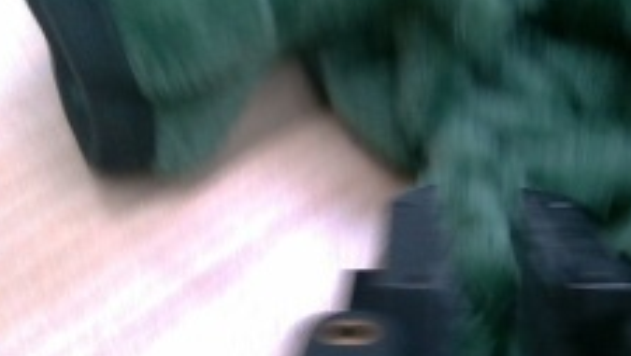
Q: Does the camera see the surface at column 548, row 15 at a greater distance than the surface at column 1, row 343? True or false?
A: True
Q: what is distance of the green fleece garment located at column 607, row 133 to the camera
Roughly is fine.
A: I'd estimate 6 inches.
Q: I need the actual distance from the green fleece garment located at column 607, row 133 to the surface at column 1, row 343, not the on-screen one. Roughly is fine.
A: Approximately 6 inches.
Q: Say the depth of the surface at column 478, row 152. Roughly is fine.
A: 5 inches from the camera.
